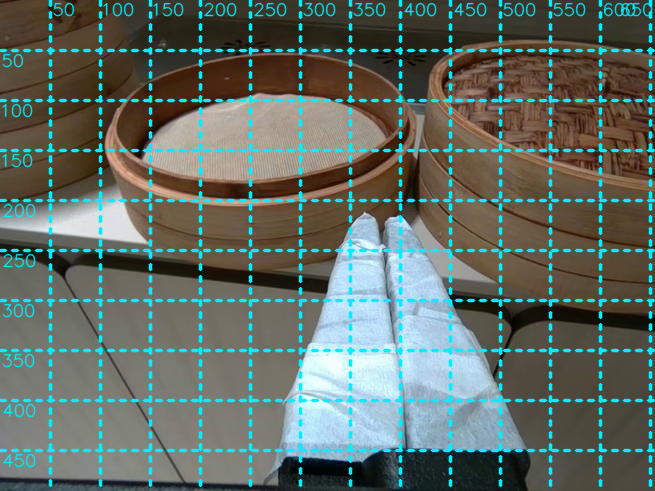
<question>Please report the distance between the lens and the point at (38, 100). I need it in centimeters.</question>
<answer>40 centimeters.</answer>
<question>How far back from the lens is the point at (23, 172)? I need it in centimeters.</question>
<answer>42 centimeters.</answer>
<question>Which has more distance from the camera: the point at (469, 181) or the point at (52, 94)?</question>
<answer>The point at (52, 94).</answer>
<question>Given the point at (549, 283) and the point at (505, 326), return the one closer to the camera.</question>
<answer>The point at (549, 283).</answer>
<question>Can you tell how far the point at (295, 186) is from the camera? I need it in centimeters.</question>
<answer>32 centimeters.</answer>
